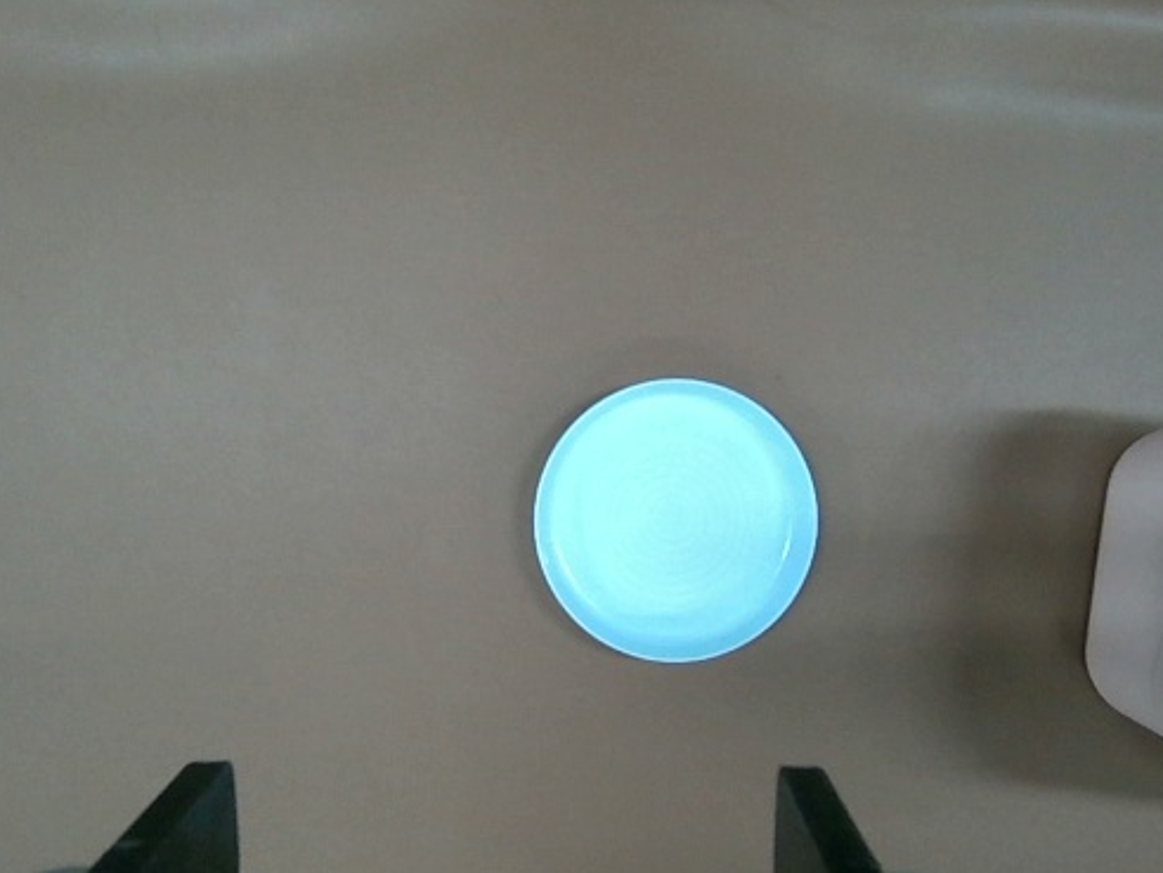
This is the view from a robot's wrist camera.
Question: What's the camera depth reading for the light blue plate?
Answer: The depth is 61.6 centimetres.

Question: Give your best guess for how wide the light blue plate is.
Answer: Something like 18.6 centimetres.

